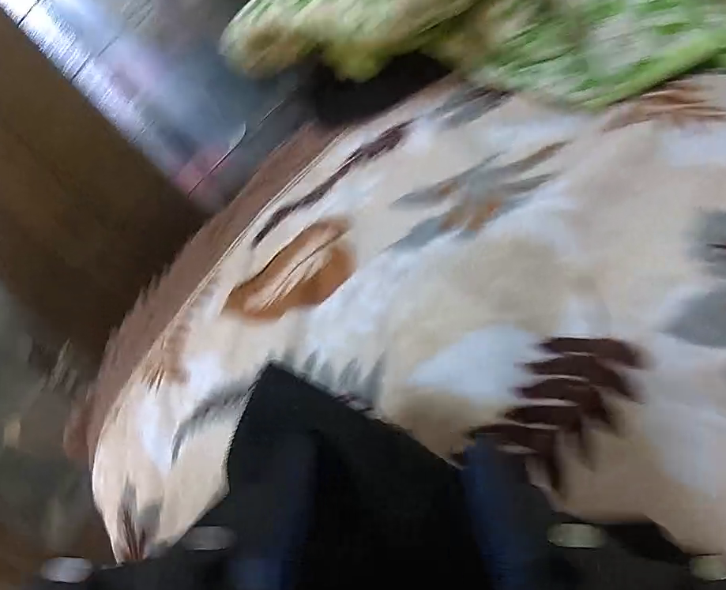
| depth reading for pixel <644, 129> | 29cm |
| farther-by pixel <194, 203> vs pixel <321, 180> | 42cm |
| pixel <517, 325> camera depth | 24cm |
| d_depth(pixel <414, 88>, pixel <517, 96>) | 13cm |
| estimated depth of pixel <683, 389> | 18cm |
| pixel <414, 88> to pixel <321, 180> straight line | 16cm |
